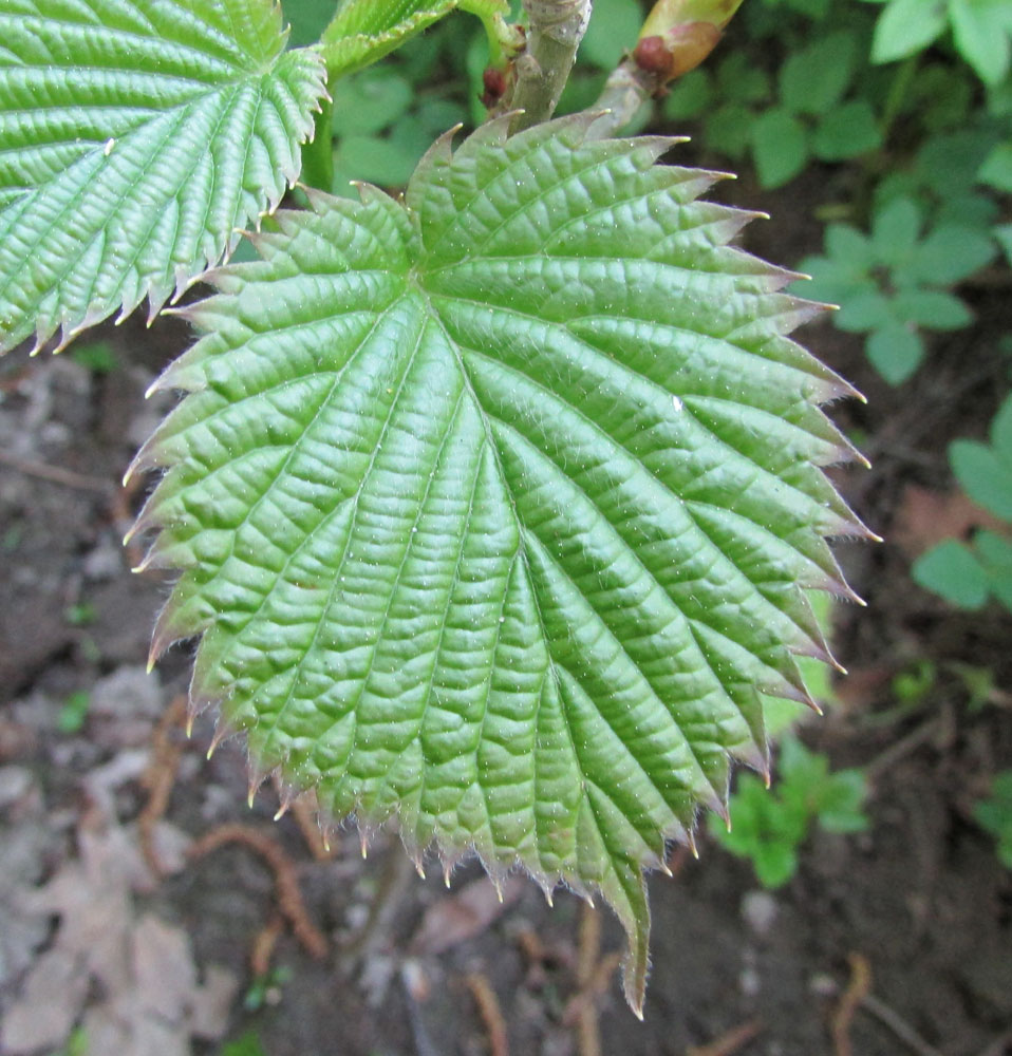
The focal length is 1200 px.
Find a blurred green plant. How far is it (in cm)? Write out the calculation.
Location: (896, 281)
Opposite edges: (832, 317), (985, 234)
Size in pixels = √((985 − 832)² + (317 − 234)²) = 174 px
Physical size ≈ 4.7 cm
Depth = focal length × physical size / size in pixels = 1200 × 4.7 / 174 = 32.4 cm
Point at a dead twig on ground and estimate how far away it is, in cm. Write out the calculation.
Location: (161, 778)
Opposite edges: (152, 871), (180, 694)
Size in pixels = √((180 − 152)² + (871 − 694)²) = 179 px
Physical size ≈ 5.3 cm
Depth = focal length × physical size / size in pixels = 1200 × 5.3 / 179 = 35.5 cm
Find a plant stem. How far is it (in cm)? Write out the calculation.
Location: (898, 94)
Opposite edges: (882, 142), (913, 55)
Size in pixels = √((913 − 882)² + (142 − 55)²) = 92 px
Physical size ≈ 2.7 cm
Depth = focal length × physical size / size in pixels = 1200 × 2.7 / 92 = 35.2 cm
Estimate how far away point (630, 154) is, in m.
0.197
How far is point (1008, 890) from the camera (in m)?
0.360
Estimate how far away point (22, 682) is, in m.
0.357
